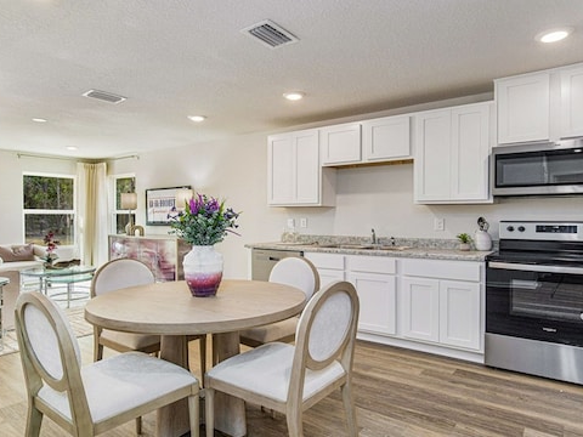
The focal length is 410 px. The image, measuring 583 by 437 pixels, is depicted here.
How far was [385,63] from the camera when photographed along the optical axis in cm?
288

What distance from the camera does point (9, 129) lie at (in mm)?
4955

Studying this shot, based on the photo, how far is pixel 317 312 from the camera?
165 cm

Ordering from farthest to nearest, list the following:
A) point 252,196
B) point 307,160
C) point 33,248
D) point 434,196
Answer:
point 33,248, point 252,196, point 307,160, point 434,196

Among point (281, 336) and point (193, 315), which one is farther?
point (281, 336)

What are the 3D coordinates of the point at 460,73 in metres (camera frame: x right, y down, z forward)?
(1.28, -1.09, 3.07)

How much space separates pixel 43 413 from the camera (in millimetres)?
1691

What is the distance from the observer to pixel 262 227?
5.21m

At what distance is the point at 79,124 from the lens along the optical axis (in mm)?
4746

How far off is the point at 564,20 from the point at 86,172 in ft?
24.6

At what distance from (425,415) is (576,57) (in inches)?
101

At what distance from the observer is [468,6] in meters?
2.09

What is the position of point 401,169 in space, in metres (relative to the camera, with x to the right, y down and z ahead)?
(1.08, -0.48, 4.02)

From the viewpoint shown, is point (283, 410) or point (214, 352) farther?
point (214, 352)

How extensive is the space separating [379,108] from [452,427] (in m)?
2.90

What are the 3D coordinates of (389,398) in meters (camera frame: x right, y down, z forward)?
(0.63, 1.17, 2.64)

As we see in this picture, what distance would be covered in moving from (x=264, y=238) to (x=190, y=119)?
1701 mm

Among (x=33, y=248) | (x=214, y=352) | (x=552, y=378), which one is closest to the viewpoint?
(x=214, y=352)

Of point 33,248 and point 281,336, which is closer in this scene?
point 281,336

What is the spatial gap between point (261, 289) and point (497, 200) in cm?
221

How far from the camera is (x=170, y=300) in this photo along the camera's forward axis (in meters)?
2.14

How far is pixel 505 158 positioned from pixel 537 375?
1.61m

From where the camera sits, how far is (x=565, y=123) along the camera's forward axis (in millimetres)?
2897
